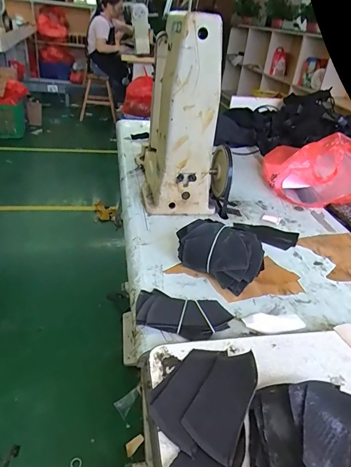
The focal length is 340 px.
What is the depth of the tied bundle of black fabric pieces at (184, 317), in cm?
51.8
